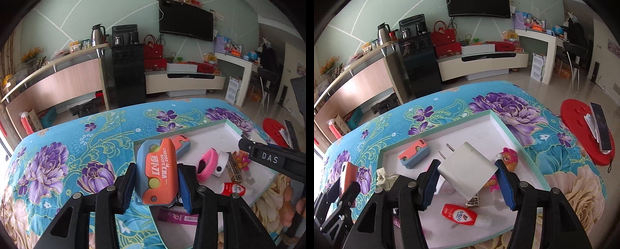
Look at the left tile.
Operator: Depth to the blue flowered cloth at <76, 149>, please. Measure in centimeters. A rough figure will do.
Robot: 26 centimeters.
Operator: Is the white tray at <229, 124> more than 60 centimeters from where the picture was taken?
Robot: No.
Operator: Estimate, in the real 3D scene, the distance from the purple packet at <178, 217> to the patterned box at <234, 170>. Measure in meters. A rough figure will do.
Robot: 0.15 meters.
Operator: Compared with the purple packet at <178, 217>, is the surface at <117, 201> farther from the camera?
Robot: No.
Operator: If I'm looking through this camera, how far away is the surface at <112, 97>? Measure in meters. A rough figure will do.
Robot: 1.36 meters.
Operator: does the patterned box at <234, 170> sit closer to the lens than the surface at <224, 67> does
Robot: Yes.
